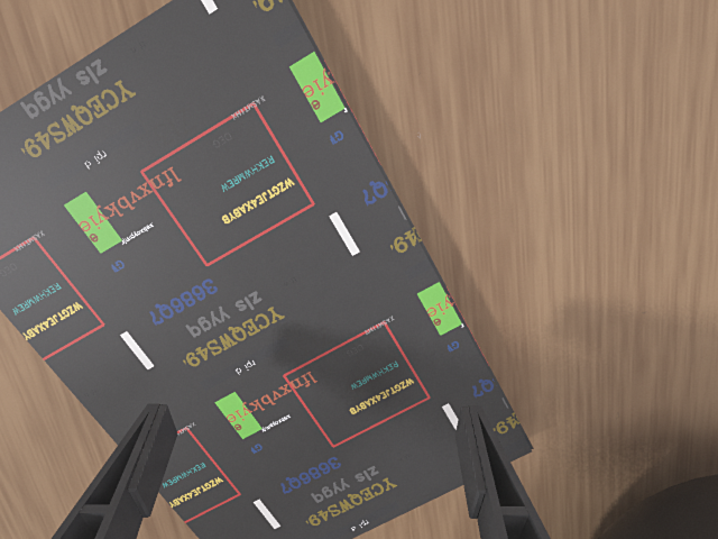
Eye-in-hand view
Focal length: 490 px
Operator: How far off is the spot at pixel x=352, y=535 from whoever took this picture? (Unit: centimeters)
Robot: 17.7 centimeters, roughly.
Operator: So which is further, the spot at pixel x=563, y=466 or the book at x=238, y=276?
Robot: The spot at pixel x=563, y=466 is further.
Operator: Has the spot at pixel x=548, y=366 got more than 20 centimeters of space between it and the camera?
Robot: no
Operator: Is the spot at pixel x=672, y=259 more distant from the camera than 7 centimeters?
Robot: yes
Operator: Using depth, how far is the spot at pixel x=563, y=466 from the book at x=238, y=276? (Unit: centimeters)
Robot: It's about 14.1 centimeters.
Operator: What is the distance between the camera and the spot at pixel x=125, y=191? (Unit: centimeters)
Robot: Close to 13.7 centimeters.
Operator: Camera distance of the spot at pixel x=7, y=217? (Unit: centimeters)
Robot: Roughly 13.8 centimeters.
